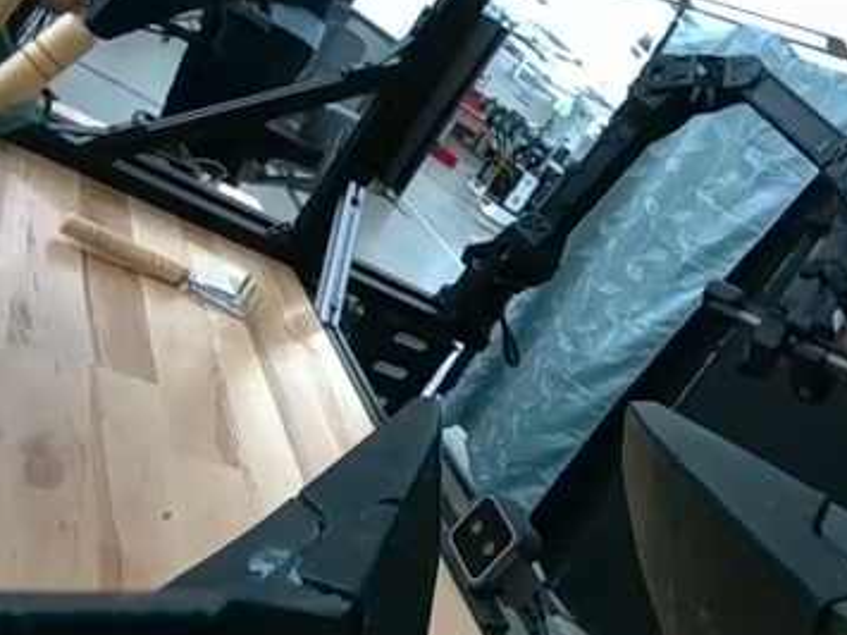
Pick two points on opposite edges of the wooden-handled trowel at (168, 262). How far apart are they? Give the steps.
Actual size ≈ 16.8 cm
Endpoints: (67, 218), (257, 302)
Apparent size = √((257 - 67)² + (302 - 218)²) = 208 px
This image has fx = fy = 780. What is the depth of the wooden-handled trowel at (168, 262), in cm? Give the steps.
Distance from the camera = focal length · actual size / apparent size = 780 · 16.8 / 208 = 63.0 cm
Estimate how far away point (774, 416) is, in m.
2.069
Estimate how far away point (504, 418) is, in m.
2.599
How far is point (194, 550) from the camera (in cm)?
36.5
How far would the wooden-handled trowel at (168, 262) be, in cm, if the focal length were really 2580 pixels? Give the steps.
Distance from the camera = focal length · actual size / apparent size = 2580 · 16.8 / 208 = 208.4 cm
